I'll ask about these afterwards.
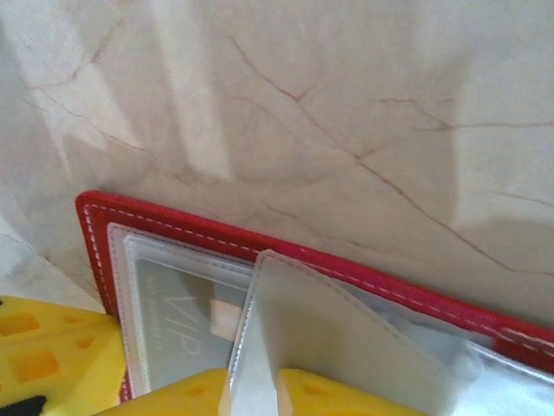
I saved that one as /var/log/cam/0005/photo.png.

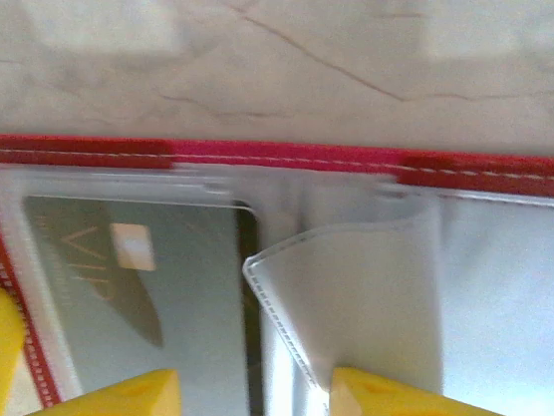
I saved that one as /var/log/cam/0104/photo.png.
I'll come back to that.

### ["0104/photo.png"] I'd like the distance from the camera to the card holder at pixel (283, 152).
0.073 m

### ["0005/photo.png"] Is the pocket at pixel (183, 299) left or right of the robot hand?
left

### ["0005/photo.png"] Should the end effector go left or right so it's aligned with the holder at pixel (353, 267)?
right

